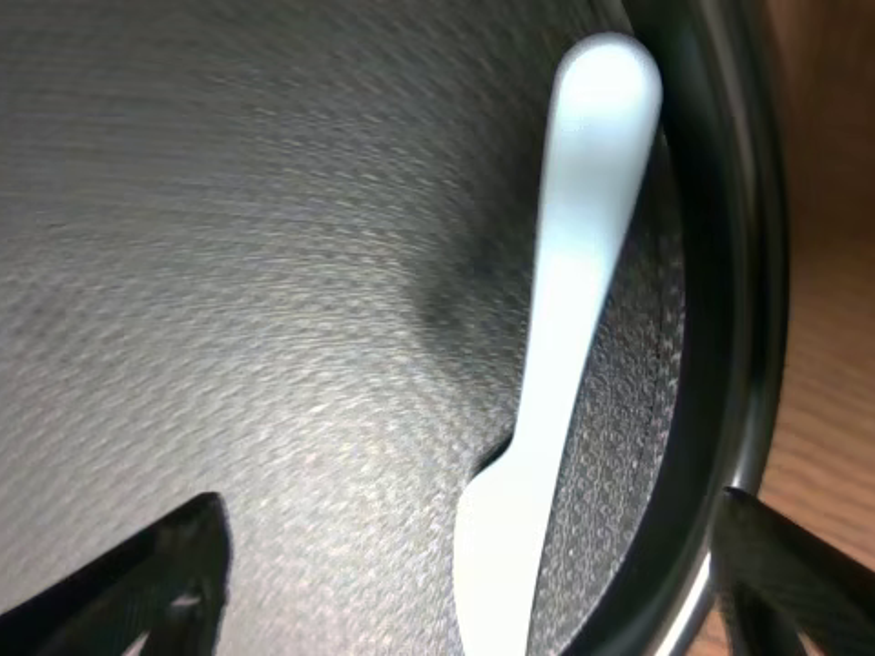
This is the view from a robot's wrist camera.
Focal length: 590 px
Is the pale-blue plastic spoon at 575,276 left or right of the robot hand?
right
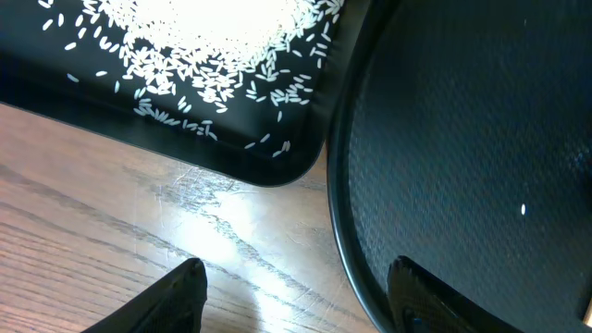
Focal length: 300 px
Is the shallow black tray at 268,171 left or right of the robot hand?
left
